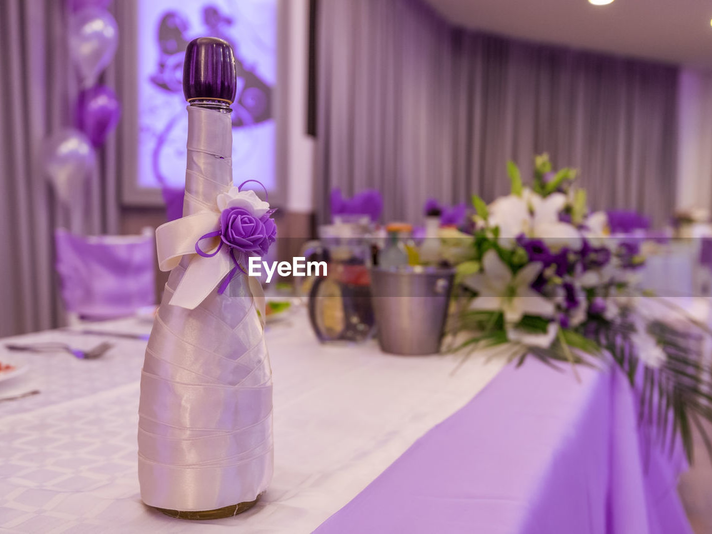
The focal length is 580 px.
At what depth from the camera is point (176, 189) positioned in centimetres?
42

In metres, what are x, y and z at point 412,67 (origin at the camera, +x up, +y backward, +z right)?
(1.88, -5.46, 0.53)

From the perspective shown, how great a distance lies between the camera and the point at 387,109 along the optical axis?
4.93 metres

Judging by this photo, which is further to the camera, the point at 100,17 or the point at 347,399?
the point at 100,17

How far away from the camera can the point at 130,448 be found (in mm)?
513

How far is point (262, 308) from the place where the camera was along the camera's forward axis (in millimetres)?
420

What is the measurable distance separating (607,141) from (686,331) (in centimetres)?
708

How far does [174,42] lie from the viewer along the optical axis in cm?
318

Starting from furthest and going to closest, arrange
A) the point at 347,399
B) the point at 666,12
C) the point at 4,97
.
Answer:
the point at 4,97 → the point at 666,12 → the point at 347,399

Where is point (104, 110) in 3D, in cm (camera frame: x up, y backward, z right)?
(73, -267, -117)

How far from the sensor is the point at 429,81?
5.86 meters

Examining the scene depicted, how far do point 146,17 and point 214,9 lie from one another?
55 centimetres

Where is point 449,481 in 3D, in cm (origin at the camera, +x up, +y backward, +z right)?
(-16, -44, 7)

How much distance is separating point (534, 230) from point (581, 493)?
549mm

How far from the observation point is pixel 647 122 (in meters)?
7.40

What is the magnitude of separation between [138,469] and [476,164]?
6569 millimetres

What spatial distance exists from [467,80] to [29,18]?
494 cm

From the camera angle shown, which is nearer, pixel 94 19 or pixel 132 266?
pixel 132 266

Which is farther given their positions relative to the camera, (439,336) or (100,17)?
(100,17)

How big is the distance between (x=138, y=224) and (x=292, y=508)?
9.92 ft

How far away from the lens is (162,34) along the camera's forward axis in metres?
3.15

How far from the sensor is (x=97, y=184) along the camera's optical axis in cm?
291

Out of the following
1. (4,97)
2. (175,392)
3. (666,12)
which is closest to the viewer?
(175,392)
